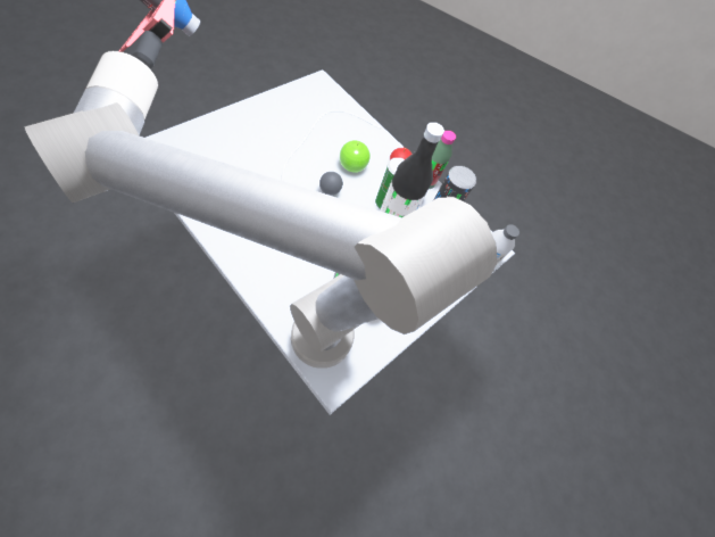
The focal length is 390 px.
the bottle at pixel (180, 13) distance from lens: 23.4 inches
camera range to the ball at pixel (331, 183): 35.7 inches
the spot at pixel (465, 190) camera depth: 35.0 inches
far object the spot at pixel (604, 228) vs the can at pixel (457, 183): the spot at pixel (604, 228)
